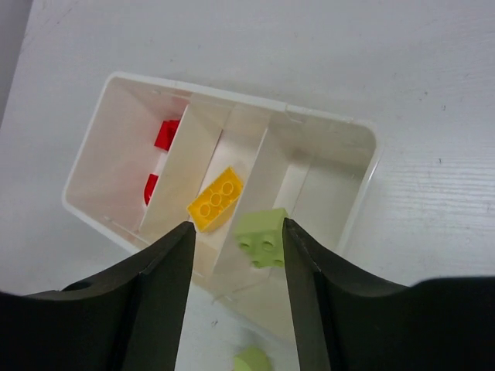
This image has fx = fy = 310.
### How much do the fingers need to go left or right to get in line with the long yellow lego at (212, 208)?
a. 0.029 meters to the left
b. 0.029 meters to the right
a.

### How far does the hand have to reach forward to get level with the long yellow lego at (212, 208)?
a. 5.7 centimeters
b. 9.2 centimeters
b.

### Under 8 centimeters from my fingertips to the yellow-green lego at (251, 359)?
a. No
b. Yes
a.

